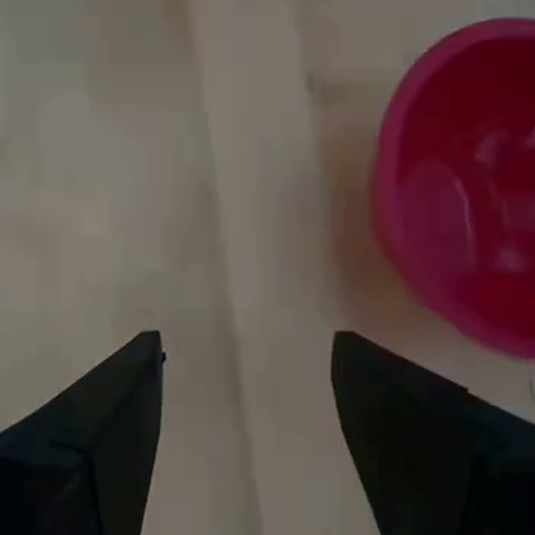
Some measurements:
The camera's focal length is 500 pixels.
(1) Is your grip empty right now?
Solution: Yes, it's empty.
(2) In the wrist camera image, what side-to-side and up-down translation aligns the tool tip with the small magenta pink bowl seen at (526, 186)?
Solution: 12.3 cm right, 1.7 cm up.
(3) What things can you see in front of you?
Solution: I can see a pinkish-red bowl, a pale wood-like surface and the two black fingers of my gripper.
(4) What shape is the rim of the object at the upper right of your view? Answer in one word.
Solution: Round
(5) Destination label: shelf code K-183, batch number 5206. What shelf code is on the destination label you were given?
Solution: The shelf code is K-183.
